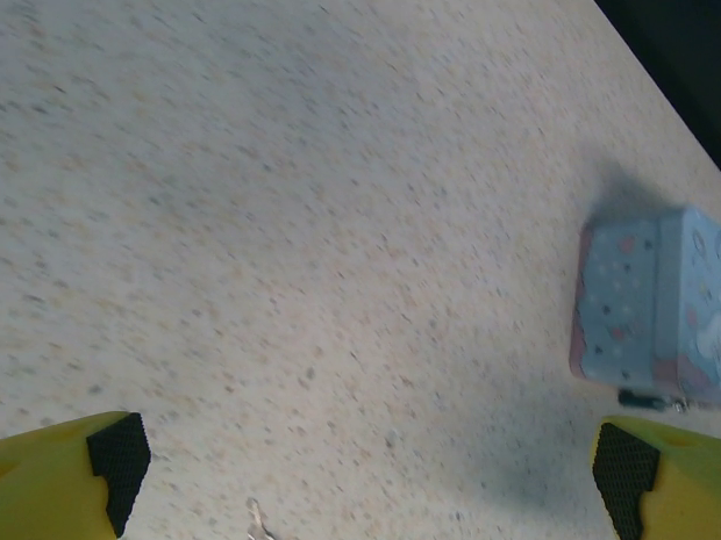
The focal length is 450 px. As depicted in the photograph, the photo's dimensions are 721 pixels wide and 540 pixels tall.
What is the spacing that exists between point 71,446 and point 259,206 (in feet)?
0.529

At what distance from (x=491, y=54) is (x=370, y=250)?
185mm

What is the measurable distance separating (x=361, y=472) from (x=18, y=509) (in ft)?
0.653

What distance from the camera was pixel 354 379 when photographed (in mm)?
243

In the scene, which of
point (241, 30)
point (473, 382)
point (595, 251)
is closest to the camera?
point (241, 30)

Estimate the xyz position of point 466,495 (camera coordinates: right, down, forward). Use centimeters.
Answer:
(6.6, 14.0, 27.8)

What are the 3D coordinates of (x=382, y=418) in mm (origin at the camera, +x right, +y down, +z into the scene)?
(12, 82, 250)

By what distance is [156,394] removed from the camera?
0.625 feet

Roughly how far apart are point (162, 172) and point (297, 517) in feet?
0.573

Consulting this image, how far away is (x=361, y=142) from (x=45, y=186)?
0.154m

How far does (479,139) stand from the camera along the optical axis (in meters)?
0.311

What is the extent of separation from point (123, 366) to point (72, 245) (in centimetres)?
5.3

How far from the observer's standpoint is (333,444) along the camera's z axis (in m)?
0.233

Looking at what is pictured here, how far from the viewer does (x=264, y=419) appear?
21.5 cm

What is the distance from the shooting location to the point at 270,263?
223mm

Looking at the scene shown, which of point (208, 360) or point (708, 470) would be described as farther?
point (208, 360)

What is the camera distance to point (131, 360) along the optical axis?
18.7 cm

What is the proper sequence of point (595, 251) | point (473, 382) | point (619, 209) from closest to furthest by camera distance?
point (473, 382) → point (595, 251) → point (619, 209)

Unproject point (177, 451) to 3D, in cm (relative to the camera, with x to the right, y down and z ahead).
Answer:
(-7.9, 7.8, 19.3)

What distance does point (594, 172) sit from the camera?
15.20 inches

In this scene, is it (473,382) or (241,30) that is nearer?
(241,30)

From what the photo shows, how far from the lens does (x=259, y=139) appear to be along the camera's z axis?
0.225 meters

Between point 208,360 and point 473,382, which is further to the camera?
point 473,382
